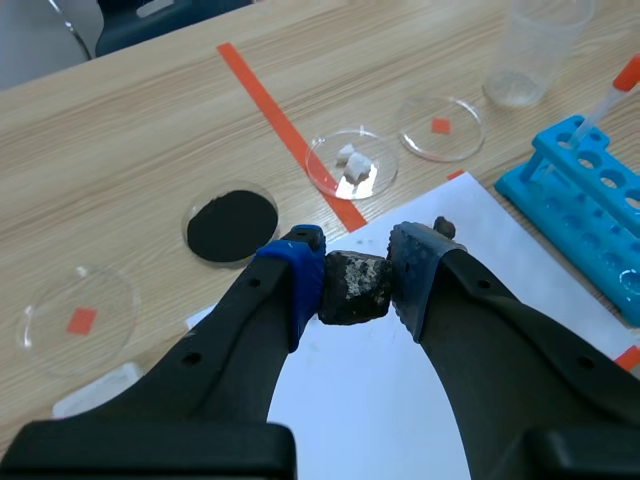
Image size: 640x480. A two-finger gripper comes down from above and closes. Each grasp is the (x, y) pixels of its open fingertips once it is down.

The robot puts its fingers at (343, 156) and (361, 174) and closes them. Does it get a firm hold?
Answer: No

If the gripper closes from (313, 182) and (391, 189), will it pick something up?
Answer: No

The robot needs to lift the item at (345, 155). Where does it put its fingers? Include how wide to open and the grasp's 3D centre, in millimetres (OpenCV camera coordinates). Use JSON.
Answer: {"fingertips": [[332, 149], [376, 181]], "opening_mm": 61, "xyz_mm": [31, -83, 395]}

